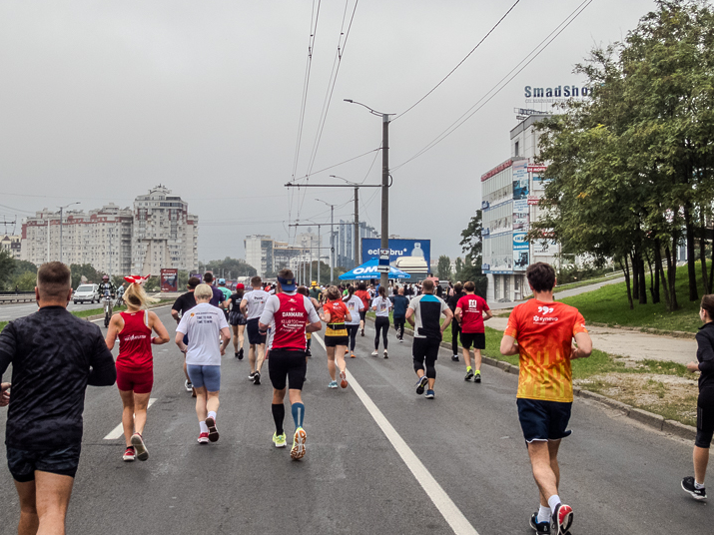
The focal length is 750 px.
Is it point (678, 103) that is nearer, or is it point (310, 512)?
point (310, 512)

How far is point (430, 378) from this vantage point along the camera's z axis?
12.2 m

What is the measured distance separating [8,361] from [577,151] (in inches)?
1173

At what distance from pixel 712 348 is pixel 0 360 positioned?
16.8 ft

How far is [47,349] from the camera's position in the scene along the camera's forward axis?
393cm

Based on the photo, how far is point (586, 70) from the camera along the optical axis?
1276 inches

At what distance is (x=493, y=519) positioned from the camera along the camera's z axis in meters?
5.58

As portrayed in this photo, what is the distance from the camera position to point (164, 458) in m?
7.55

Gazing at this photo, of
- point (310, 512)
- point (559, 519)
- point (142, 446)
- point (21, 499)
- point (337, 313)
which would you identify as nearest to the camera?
point (21, 499)

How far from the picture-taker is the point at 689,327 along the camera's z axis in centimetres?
2544

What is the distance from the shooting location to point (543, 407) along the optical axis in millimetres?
5250

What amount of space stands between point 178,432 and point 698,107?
2264 centimetres

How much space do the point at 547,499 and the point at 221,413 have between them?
20.3 feet

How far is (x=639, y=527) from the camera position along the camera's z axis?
5.53 meters

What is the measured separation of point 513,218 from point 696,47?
45449mm

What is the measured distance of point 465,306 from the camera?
573 inches

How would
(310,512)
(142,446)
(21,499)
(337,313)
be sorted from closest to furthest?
(21,499) → (310,512) → (142,446) → (337,313)

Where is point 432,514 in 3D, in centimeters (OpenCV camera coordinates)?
(57, 185, 566)

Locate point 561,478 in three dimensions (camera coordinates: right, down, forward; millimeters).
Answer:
(1871, 1932, 6954)

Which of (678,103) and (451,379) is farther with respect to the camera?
(678,103)

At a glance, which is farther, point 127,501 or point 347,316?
point 347,316

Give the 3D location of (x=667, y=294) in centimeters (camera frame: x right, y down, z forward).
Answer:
(1278, 113, 3133)

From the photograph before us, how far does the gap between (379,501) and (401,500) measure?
179mm
